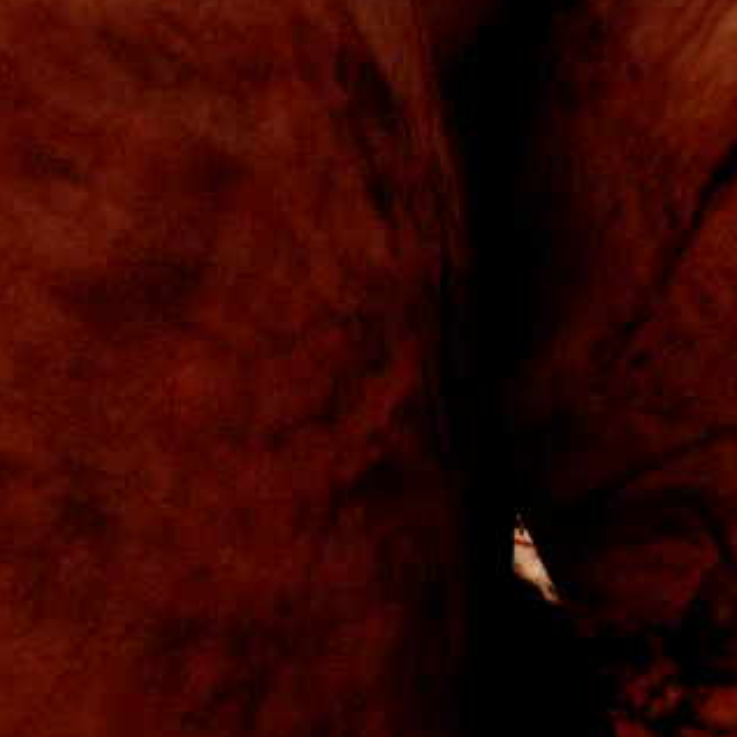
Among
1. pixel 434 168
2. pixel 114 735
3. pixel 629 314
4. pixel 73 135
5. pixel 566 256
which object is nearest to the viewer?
pixel 114 735

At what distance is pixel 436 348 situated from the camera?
3.50 metres

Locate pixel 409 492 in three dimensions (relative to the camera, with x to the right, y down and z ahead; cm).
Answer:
(17, 54, 307)

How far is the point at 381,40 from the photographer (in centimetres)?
283

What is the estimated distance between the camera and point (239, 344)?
2234 millimetres

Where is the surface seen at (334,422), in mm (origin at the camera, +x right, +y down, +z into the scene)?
(-121, 211, 2627)

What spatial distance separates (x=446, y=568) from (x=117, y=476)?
80.6 inches

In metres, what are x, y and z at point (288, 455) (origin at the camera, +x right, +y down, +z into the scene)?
(-0.26, 0.30, 2.42)

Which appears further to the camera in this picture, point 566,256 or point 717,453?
point 566,256

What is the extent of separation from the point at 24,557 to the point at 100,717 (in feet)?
1.51

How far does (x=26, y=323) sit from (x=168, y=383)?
1.22 feet

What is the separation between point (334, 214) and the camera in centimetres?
262

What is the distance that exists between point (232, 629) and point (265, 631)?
6.3 inches

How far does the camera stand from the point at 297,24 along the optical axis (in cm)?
246

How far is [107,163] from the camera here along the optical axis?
211 cm

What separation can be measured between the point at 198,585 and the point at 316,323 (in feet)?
3.11

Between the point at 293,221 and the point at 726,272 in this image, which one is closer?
the point at 293,221

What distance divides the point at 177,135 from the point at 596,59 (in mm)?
3633

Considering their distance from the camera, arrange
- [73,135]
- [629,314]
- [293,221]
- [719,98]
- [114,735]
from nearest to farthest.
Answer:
[114,735] < [73,135] < [293,221] < [719,98] < [629,314]

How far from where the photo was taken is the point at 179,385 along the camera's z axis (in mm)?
2059

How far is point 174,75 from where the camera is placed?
2249mm

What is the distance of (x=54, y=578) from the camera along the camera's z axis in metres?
1.81
